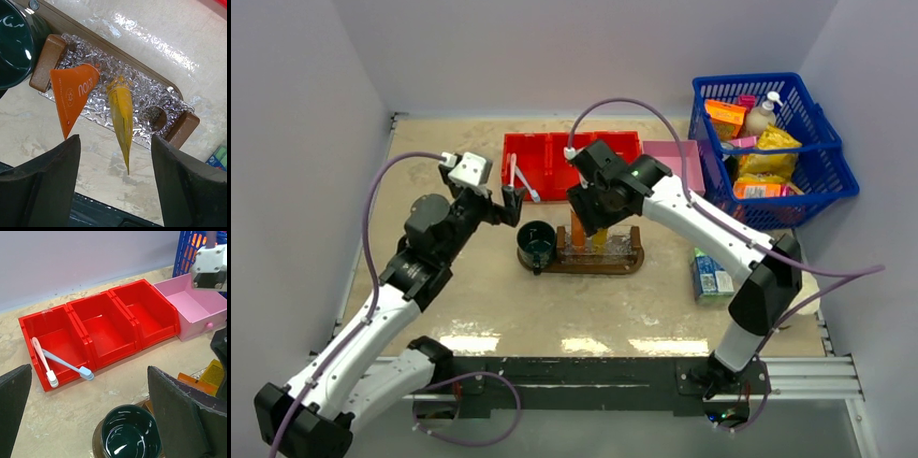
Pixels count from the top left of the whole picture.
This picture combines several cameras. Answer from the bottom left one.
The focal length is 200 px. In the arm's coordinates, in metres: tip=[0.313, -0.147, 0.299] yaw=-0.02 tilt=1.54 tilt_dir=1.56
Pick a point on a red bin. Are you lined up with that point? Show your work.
Red bin: at (86, 301)
Spot straight below the gripper: (95, 445)
Offset right in the image: about -0.027 m
Offset up in the image: about 0.330 m
Image right, in the arm's axes = (cos(yaw), sin(yaw)) = (cos(-0.02), sin(-0.02)) = (1.000, -0.020)
Image up, in the arm's axes = (-sin(yaw), cos(yaw)) = (0.020, 1.000)
Move = offset right * image right + offset up * image up = -0.027 * (1.000, -0.020) + 0.330 * (0.020, 1.000) = (-0.020, 0.331) m
Goal = tip + move = (0.313, -0.147) + (-0.020, 0.331) = (0.293, 0.184) m
Length of the move = sqrt((-0.020)^2 + 0.331^2) = 0.332 m
Lined up (within 0.02 m)? 0.332 >= 0.02, so no
